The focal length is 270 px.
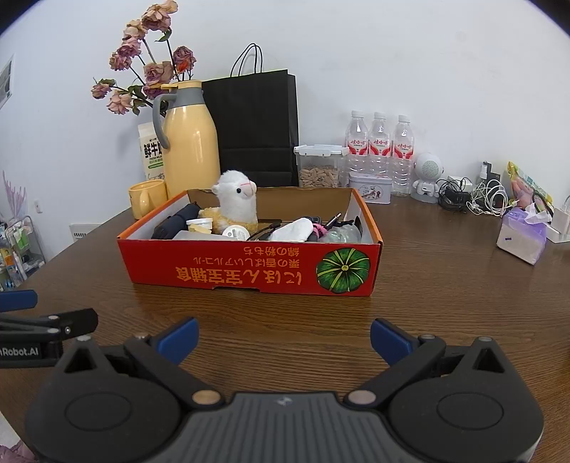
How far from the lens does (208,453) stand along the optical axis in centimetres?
3.7

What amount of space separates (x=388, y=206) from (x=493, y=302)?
0.371 meters

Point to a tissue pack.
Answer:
[522, 237]

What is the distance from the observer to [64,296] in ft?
0.991

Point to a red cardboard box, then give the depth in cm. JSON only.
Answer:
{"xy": [249, 267], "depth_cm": 29.1}

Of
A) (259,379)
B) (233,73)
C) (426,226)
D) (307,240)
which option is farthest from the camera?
(233,73)

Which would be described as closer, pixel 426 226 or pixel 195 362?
pixel 195 362

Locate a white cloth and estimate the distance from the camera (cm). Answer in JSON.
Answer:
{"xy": [294, 230], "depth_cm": 32.2}

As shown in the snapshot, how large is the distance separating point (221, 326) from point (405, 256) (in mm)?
288

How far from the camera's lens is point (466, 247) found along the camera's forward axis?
0.405 meters

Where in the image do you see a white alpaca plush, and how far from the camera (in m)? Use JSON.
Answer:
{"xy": [239, 201], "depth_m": 0.362}

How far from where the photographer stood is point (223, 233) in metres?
0.365

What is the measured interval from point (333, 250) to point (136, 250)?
239 mm

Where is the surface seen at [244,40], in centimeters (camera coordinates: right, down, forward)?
(-12.2, -62.9, 57.2)

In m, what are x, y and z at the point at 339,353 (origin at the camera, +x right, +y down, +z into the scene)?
(0.049, 0.088, 0.229)

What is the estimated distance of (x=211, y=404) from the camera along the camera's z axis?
0.053 metres

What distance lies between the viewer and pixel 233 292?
31.4 centimetres

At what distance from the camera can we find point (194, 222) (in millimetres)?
367

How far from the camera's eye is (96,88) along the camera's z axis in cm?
50.7

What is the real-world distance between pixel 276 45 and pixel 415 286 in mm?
709

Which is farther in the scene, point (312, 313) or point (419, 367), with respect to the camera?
point (312, 313)

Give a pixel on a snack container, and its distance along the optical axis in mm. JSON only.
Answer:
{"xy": [321, 166], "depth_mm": 596}
